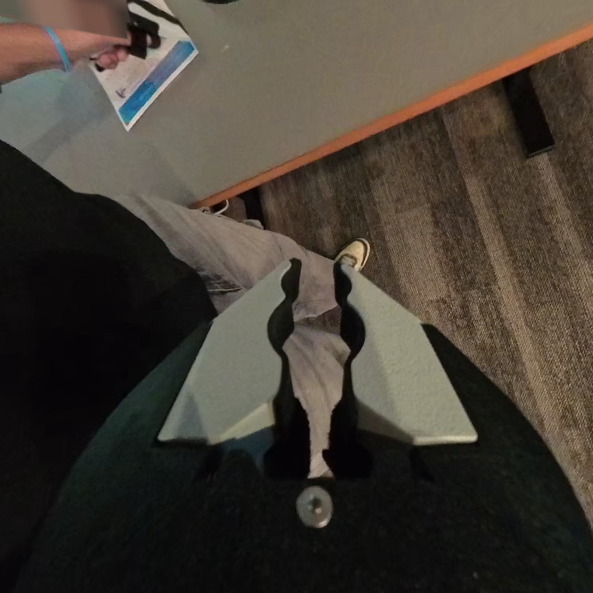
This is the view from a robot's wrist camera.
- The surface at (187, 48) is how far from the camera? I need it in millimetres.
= 617
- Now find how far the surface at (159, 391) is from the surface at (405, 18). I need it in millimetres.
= 616
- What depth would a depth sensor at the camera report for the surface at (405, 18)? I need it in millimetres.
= 451
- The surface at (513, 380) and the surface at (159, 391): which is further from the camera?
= surface at (513, 380)
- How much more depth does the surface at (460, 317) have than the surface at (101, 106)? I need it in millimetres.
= 311
